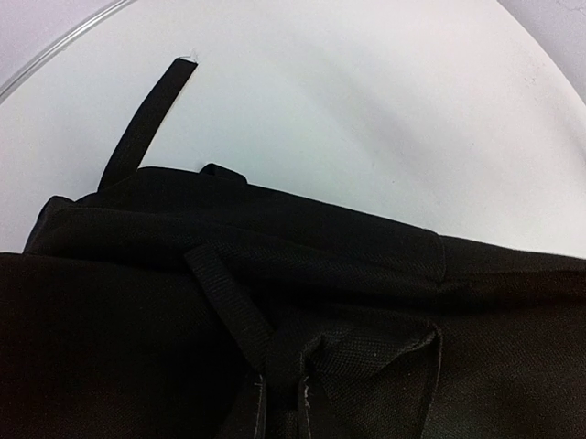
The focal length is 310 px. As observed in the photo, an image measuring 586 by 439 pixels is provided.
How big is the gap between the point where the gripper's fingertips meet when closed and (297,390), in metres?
0.016

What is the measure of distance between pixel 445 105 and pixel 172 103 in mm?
284

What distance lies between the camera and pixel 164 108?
25.5 centimetres

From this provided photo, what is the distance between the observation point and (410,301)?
4.31 inches

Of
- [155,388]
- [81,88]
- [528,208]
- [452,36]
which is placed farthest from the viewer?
[452,36]

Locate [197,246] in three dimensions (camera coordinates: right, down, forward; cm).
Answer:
(-3.1, 1.1, 10.6)

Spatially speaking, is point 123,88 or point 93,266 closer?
point 93,266

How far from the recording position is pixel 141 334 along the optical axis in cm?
9.7

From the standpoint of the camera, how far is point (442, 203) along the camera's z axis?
0.274 metres

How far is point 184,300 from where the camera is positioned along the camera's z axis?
103 mm

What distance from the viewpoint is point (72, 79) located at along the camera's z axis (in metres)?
0.251

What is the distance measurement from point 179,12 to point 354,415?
1.246 feet

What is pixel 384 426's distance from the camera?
9.2cm

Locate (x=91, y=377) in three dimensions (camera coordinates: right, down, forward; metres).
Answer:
(-0.071, 0.060, 0.088)

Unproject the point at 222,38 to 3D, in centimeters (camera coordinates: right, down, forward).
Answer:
(-6.5, -17.9, 28.1)

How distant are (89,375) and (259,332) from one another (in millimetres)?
68

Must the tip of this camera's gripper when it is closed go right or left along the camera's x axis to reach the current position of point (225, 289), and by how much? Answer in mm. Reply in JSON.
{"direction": "left", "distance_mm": 19}

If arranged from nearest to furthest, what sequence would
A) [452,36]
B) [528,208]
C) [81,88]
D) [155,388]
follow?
[155,388] < [81,88] < [528,208] < [452,36]

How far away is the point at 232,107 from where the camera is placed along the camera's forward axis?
0.265 m

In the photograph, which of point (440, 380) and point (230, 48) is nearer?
point (440, 380)

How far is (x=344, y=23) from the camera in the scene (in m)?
0.308

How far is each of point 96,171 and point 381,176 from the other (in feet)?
0.828

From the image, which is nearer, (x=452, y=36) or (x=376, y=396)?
(x=376, y=396)

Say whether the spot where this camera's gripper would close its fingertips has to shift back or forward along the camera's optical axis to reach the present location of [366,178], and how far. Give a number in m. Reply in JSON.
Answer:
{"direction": "forward", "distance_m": 0.174}

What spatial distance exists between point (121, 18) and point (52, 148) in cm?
17.0

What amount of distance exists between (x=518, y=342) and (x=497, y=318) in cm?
1.6

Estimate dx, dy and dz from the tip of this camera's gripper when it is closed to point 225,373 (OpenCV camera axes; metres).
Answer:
(-0.021, 0.003, 0.003)
